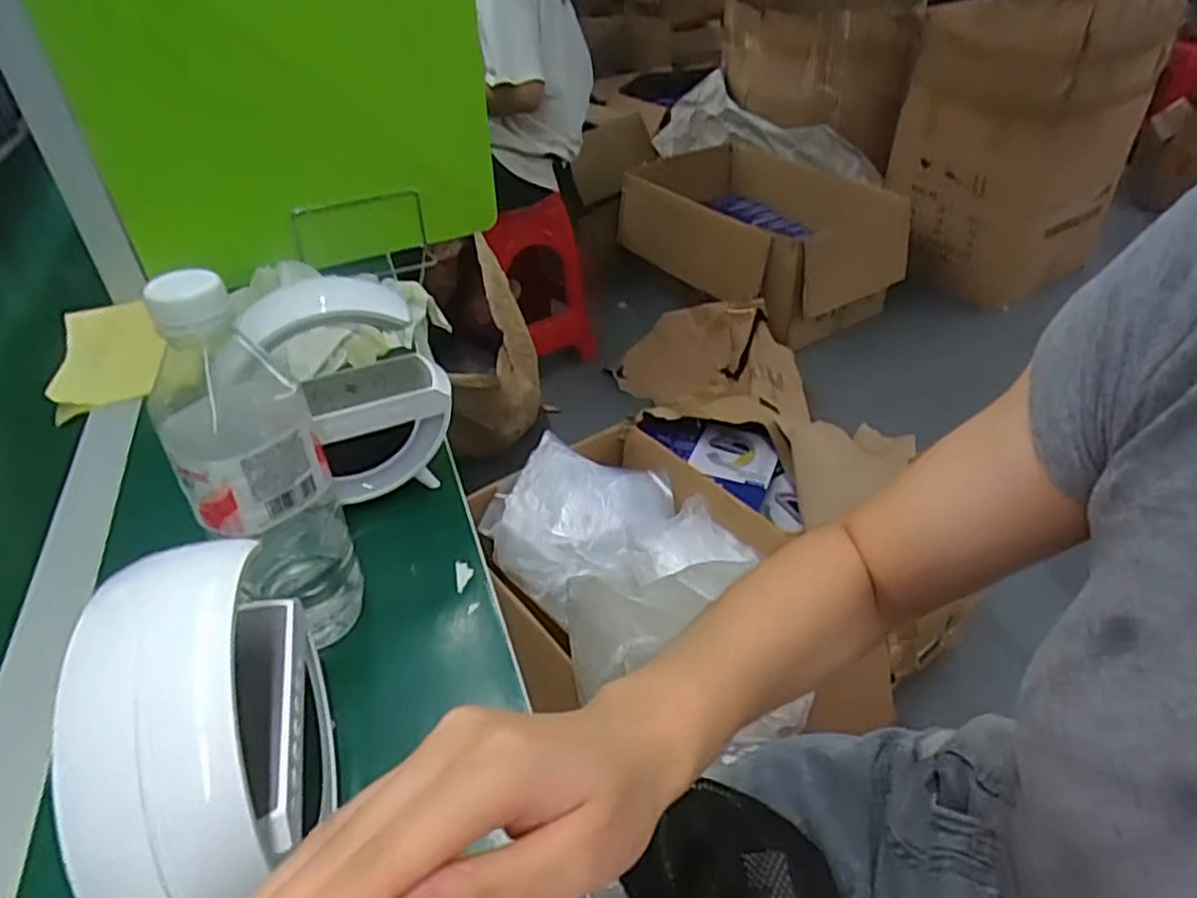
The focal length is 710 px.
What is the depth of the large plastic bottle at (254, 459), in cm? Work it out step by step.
Edges: (170, 273), (330, 646)
True size ≈ 21.4 cm
Size in pixels = sqrt((330 - 170)^2 + (646 - 273)^2) = 406 px
Distance = focal length * true size / size in pixels = 710 * 21.4 / 406 = 37.4 cm
